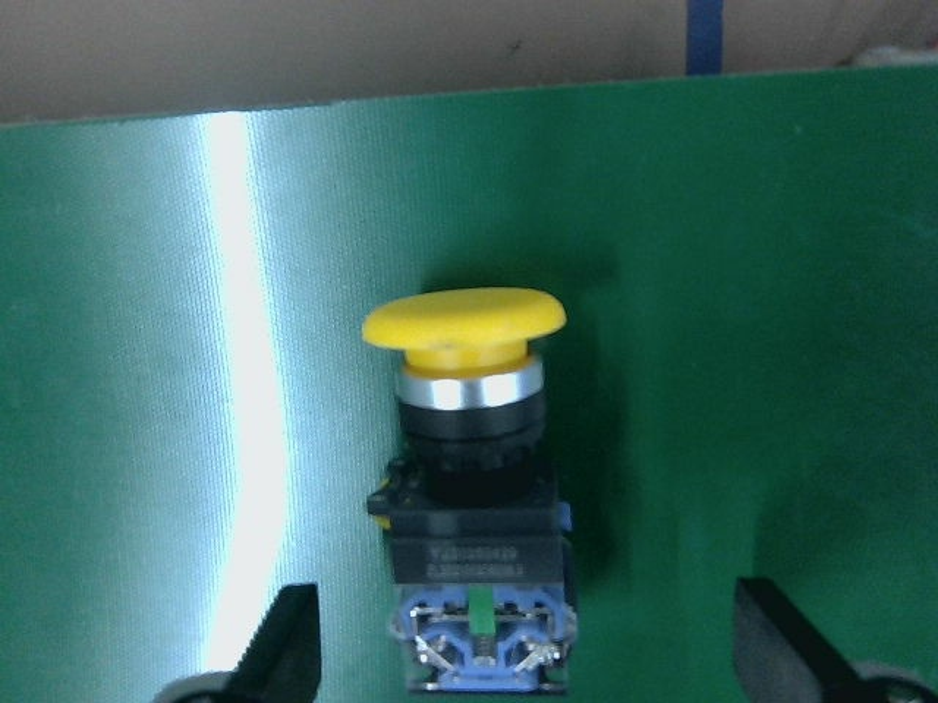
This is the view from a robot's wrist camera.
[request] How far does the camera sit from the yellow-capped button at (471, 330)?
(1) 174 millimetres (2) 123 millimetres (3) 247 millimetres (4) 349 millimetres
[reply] (2)
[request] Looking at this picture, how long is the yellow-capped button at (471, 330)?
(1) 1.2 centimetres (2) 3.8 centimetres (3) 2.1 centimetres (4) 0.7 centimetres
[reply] (2)
